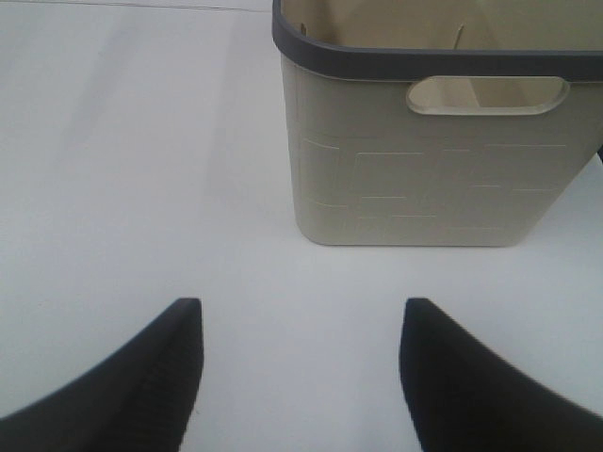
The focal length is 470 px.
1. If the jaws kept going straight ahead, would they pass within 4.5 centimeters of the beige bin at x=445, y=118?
No
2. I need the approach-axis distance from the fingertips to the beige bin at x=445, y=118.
15.1 centimeters
